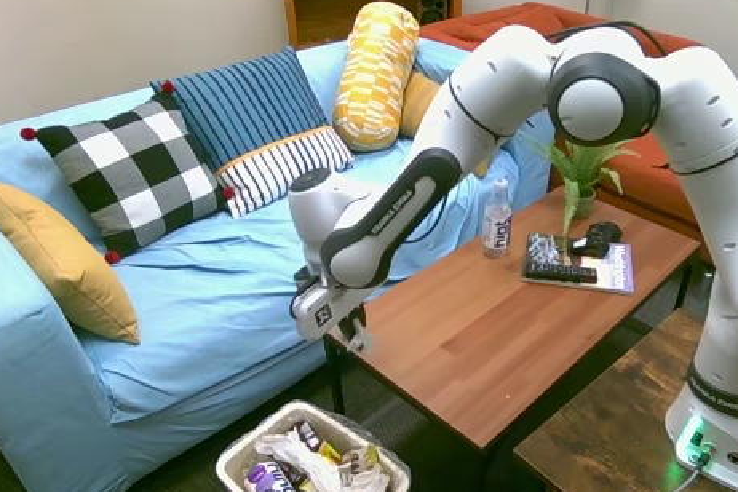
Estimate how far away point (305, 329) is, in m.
1.013
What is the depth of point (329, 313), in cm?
104.0
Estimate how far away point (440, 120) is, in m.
0.809
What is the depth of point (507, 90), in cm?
76.3
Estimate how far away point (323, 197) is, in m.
0.931
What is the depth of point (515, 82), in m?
0.758
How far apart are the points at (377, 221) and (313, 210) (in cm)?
14.0
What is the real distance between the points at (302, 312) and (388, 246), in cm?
22.5
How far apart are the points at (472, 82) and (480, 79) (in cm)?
1.2
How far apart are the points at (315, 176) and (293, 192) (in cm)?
4.1
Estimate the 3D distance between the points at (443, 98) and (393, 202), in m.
0.147
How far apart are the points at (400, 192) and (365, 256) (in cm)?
10.6
